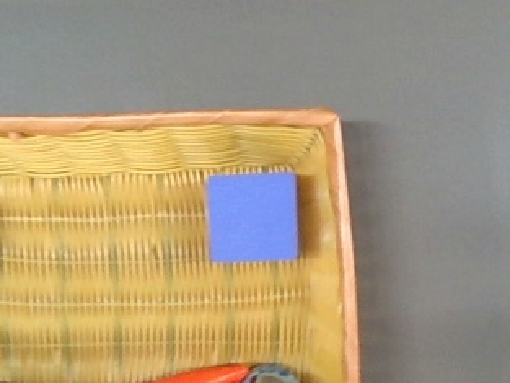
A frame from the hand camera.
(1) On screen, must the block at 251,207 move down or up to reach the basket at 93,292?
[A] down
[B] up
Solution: [A]
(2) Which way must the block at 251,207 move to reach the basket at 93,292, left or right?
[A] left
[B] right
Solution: [A]
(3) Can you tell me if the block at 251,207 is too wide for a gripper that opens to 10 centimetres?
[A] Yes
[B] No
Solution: [B]
